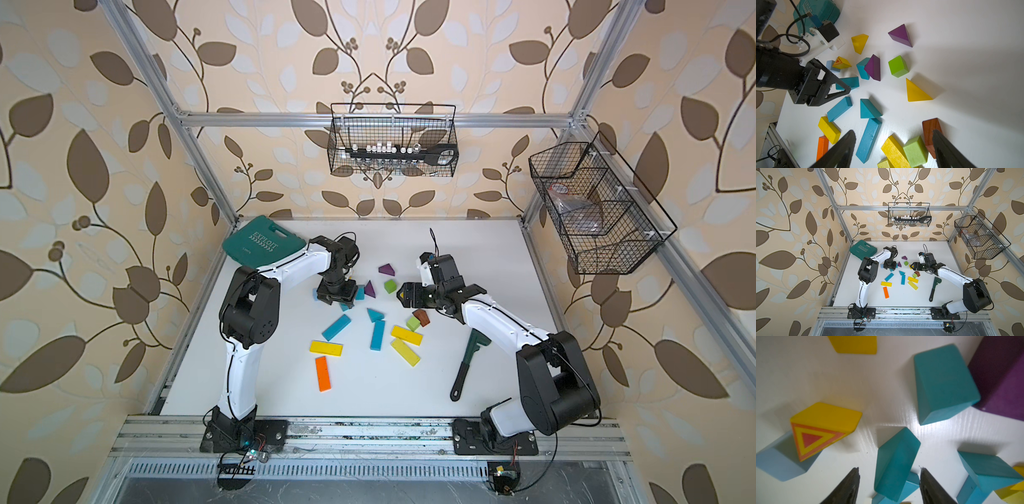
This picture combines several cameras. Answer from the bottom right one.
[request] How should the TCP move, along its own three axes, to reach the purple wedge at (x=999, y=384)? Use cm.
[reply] right by 6.0; up by 8.1; back by 0.9
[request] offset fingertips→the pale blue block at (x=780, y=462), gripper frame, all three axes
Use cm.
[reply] left by 8.0; up by 3.1; back by 1.4
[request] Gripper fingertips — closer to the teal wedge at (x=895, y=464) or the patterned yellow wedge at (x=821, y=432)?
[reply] teal wedge
